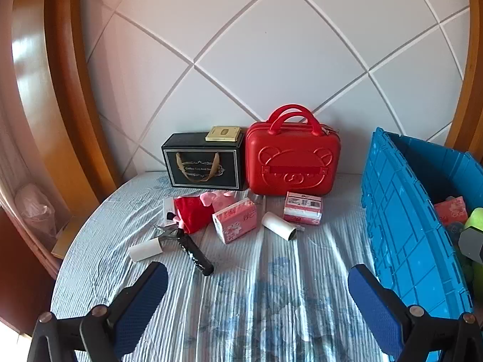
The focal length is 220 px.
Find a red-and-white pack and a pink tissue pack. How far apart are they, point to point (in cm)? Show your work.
Red-and-white pack: at (302, 208), depth ≈ 64.7 cm
Pink tissue pack: at (235, 220), depth ≈ 58.8 cm
Offset in the image plane ≈ 19.6 cm
Depth offset = 64.7 − 58.8 = 5.9 cm
Straight-line distance = √(offset in the image plane² + depth offset²) = √(19.6² + 5.9²) = 20.5 cm
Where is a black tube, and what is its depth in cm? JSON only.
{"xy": [198, 254], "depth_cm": 55.1}
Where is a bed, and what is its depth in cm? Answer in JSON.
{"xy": [256, 316], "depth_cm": 45.6}
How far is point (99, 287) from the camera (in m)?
0.48
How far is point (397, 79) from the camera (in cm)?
58.3
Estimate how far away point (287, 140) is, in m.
0.61
